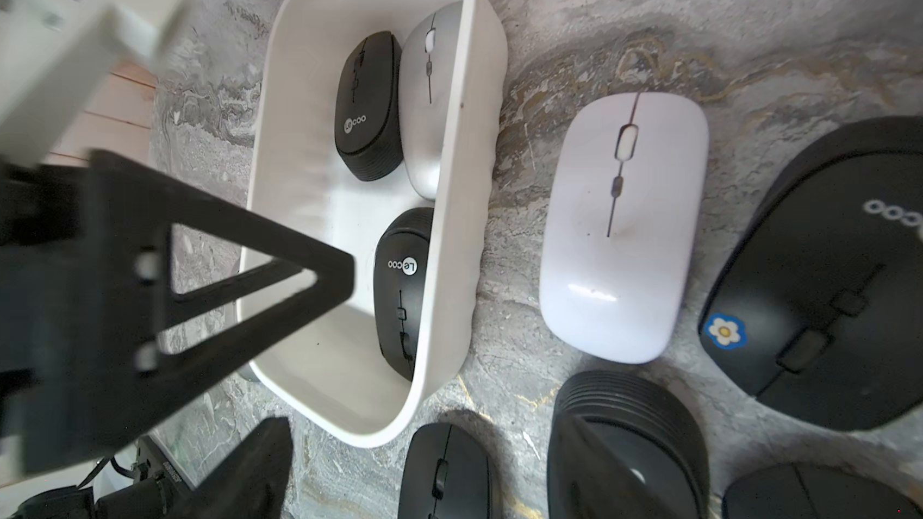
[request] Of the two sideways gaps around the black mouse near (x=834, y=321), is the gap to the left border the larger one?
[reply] yes
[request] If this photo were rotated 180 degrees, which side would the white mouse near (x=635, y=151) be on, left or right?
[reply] left
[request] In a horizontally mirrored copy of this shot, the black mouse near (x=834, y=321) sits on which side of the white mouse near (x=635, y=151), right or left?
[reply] left
